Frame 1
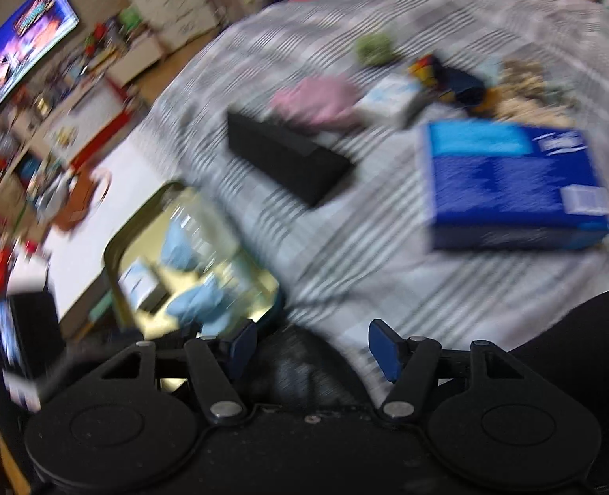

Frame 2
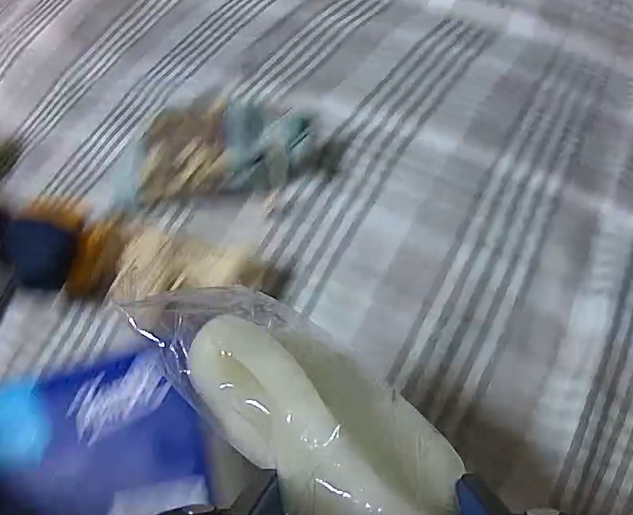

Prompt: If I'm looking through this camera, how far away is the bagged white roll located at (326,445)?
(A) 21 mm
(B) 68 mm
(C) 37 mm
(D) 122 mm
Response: (D)

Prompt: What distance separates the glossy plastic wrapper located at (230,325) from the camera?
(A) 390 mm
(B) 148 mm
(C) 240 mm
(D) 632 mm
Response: (B)

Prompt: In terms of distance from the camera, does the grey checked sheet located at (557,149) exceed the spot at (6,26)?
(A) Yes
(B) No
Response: (B)

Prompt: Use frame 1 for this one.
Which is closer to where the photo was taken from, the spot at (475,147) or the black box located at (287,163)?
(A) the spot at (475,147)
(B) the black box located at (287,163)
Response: (A)

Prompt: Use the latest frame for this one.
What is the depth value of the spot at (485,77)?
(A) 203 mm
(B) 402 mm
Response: (B)

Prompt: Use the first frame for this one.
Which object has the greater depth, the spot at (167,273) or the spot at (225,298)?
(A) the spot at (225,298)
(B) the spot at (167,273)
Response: (B)

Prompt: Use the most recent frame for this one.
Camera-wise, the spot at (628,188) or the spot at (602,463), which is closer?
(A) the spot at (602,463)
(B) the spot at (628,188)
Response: (A)

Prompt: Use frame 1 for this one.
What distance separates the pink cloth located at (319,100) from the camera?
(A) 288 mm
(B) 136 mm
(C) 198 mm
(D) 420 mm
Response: (A)

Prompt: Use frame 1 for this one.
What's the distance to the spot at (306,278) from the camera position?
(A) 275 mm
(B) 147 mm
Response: (A)

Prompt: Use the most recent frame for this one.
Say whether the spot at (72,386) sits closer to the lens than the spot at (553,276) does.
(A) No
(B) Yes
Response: (B)

